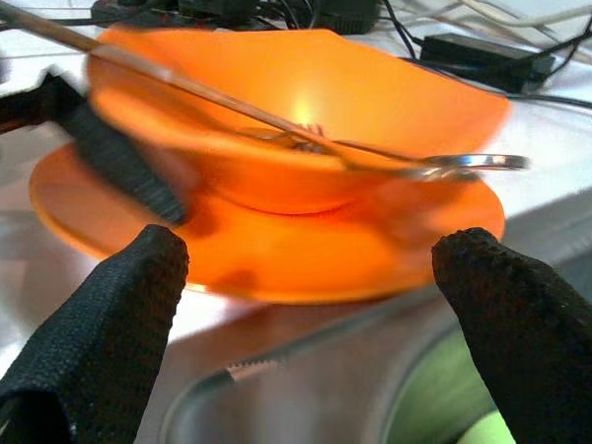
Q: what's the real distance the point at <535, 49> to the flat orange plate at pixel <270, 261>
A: 42.5 centimetres
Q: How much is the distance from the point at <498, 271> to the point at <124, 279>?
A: 7.1 centimetres
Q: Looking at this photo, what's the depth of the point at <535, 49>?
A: 42.3 centimetres
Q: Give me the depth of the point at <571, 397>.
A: 6.2 centimetres
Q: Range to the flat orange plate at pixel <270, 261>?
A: 16.3 centimetres
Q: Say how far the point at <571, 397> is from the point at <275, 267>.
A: 11.1 centimetres
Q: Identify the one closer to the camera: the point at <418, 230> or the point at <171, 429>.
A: the point at <171, 429>
